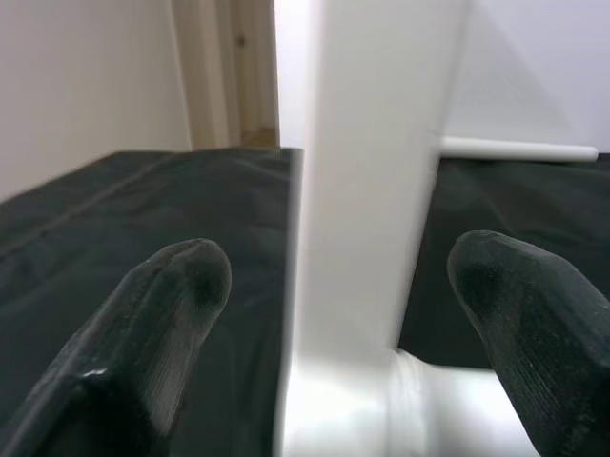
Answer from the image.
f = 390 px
distance to the spot at pixel (368, 172) minus distance to the spot at pixel (533, 290) ... 0.03 m.
the spot at pixel (279, 69) depth value ... 0.56 m.
distance between the spot at pixel (383, 170) and the spot at pixel (504, 359) ... 0.05 m.
viewer distance to the spot at pixel (383, 170) ... 0.10 m.
